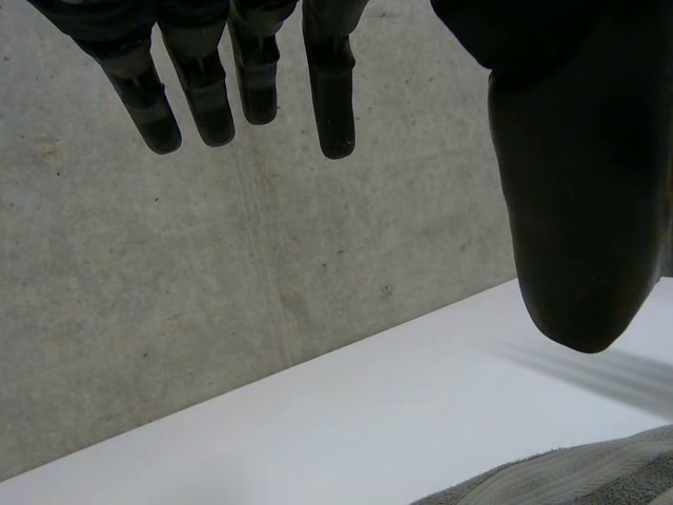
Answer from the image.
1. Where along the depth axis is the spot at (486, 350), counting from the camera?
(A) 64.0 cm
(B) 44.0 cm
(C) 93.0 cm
A
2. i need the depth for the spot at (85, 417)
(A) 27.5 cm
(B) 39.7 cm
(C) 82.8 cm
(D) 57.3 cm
D
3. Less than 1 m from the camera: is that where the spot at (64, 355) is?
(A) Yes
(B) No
A
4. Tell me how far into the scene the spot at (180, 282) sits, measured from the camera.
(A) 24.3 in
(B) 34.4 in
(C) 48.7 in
A
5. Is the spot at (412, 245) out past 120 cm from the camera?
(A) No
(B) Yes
A
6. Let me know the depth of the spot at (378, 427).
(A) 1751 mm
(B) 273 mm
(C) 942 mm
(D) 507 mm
D
